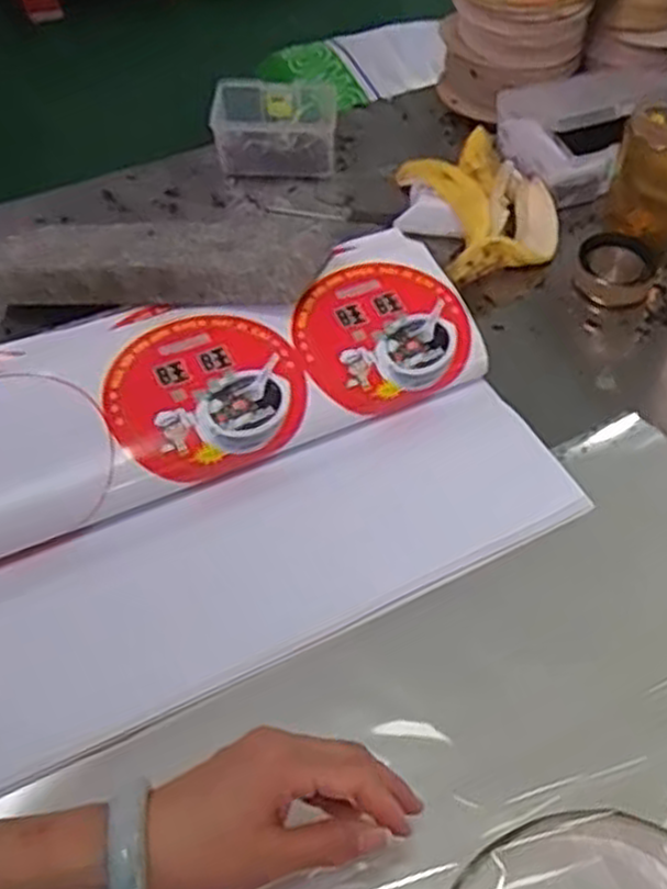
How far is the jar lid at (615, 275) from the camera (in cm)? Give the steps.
Edges: (574, 272), (657, 272)
Actual size ≈ 8.2 cm
Size in the image = 657 − 574 = 83 px
Focal length ≈ 840 px
Distance from the camera = focal length × actual size ÷ size in the image = 840 × 8.2 ÷ 83 = 83.0 cm
